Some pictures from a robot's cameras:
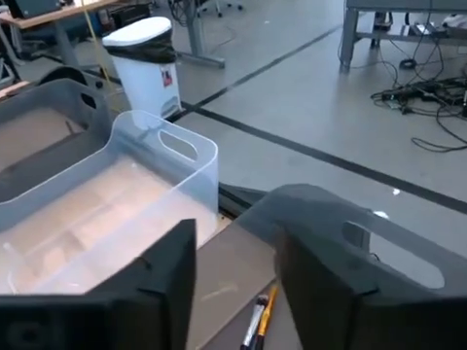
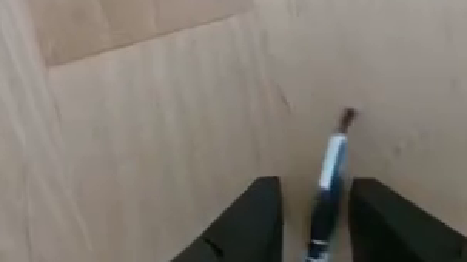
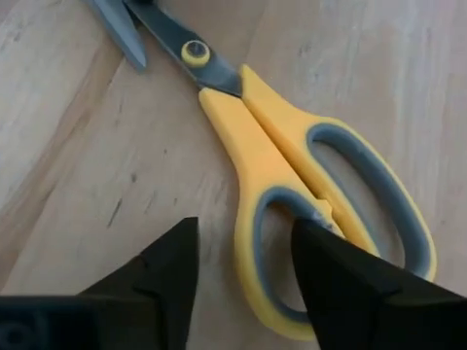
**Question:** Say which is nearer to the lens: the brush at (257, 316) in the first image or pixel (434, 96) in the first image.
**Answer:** the brush at (257, 316) in the first image

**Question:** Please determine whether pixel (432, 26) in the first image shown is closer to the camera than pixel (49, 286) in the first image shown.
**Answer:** no

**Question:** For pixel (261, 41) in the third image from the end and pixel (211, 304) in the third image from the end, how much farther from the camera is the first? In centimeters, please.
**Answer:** around 317 cm

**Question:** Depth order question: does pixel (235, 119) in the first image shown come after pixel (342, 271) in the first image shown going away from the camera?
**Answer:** yes

